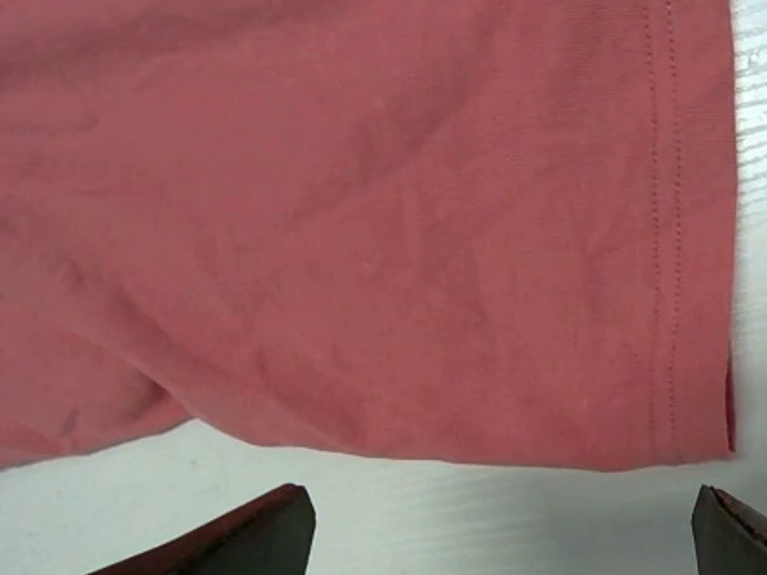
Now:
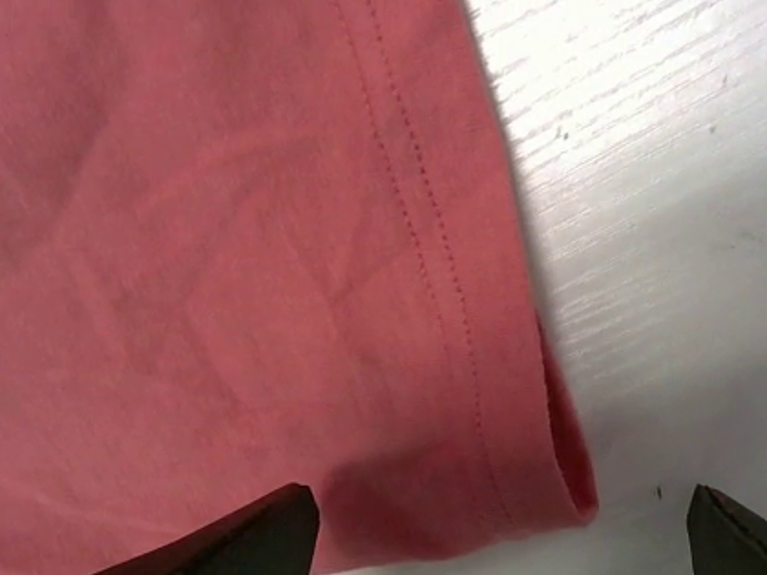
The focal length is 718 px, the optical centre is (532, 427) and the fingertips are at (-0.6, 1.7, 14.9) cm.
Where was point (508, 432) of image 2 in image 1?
[683, 384]
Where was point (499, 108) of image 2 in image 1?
[738, 155]
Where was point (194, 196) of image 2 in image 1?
[509, 166]
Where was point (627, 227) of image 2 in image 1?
out of view
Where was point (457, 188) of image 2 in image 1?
[698, 201]
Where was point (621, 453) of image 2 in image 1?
[761, 419]
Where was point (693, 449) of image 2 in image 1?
out of view
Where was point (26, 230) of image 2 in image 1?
[382, 164]
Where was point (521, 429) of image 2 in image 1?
[693, 384]
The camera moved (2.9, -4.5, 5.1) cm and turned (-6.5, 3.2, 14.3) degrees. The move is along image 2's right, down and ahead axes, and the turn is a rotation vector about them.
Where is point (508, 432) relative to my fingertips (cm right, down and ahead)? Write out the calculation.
Same point in image 1: (683, 384)
Lens distortion: small
Without the rotation = (683, 384) rotated by (6.5, -3.2, -14.3) degrees = (619, 272)
Disparity in y = 272 - 432 = -160 px
Pixels from centre = 272 - 427 = -155 px
Depth = (focal length * move down - pixels from centre * move ahead) / disparity = (718 * (-4.5) - (-155) * 5.1) / (-160) = (-3231 - (-790.5)) / (-160) = -2440.5 / (-160) = 15.3 cm
Right of the camera = (x - centre x) * depth / focal length = (508 - 532) * 15.3 / 718 = -0.5 cm
Down from the camera = (y - centre y) * depth / focal length = (432 - 427) * 15.3 / 718 = 0.1 cm
Offset = (right, down, depth) - fingertips = (-0.5, 0.1, 15.3) - (-0.6, 1.7, 14.9) = (0.1, -1.6, 0.4) cm
Between the fingers? maybe
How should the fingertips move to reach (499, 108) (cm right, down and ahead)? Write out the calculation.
Same point in image 1: (738, 155)
Lens distortion: small
Without the rotation = (738, 155) rotated by (6.5, -3.2, -14.3) degrees = (619, 22)
Disparity in x = 619 - 499 = 120 px
Pixels from centre = 619 - 532 = 87 px
Depth = (focal length * move right - pixels from centre * move ahead) / disparity = (718 * 2.9 - 87 * 5.1) / 120 = (2082.2 - 443.7) / 120 = 1638.5 / 120 = 13.7 cm
Right of the camera = (x - centre x) * depth / focal length = (499 - 532) * 13.7 / 718 = -0.6 cm
Down from the camera = (y - centre y) * depth / focal length = (108 - 427) * 13.7 / 718 = -6.1 cm
Offset = (right, down, depth) - fingertips = (-0.6, -6.1, 13.7) - (-0.6, 1.7, 14.9) = (0.0, -7.8, -1.2) cm
Between the fingers? no
